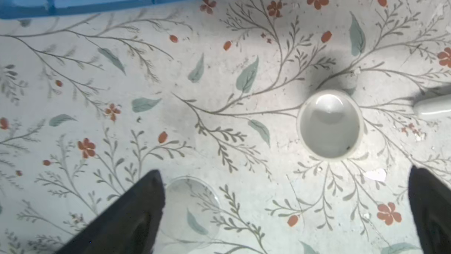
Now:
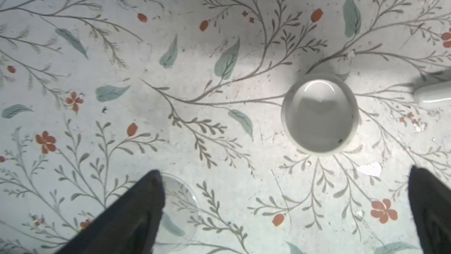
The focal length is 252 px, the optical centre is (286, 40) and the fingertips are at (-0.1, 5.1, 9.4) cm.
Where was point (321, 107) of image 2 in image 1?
[330, 118]
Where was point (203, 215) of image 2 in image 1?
[225, 215]
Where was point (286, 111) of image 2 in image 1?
[300, 121]
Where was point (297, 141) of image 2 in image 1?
[310, 148]
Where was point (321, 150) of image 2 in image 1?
[331, 156]
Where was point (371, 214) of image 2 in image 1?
[377, 216]
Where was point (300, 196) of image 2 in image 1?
[312, 199]
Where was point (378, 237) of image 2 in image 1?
[384, 238]
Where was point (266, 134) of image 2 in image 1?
[281, 142]
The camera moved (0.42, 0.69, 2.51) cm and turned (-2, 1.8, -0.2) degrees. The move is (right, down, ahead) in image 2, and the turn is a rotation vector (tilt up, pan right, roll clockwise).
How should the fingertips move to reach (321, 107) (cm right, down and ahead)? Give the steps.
In image 1: (330, 118)
Lens distortion: small
Corrected for the turn = (330, 118) rotated by (2, -1.8, 0.2) degrees = (321, 108)
Disparity in y = 108 - 107 = 1 px, too small to triangulate
Depth by eye ≈ 16.0 cm
Right of the camera ≈ 2.2 cm
Down from the camera ≈ 4.0 cm
Offset = (right, down, depth) - fingertips = (2.2, 4.0, 16.0) - (-0.1, 5.1, 9.4) = (2.3, -1.1, 6.6) cm
Between the fingers? no
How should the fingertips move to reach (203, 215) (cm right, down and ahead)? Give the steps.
In image 1: (225, 215)
Lens distortion: small
Corrected for the turn = (225, 215) rotated by (2, -1.8, 0.2) degrees = (217, 203)
Disparity in x = 217 - 203 = 14 px
Pixels from centre = 217 - 286 = -69 px
Depth = (focal length · move right - pixels from centre · move ahead) / disparity = (252 · 0.42 - (-69) · 2.51) / 14 = (105.84 - (-173.19)) / 14 = 279.03 / 14 = 19.9 cm
Right of the camera ≈ -6.5 cm
Down from the camera ≈ 12.9 cm
Offset = (right, down, depth) - fingertips = (-6.5, 12.9, 19.9) - (-0.1, 5.1, 9.4) = (-6.4, 7.8, 10.5) cm
Between the fingers? no
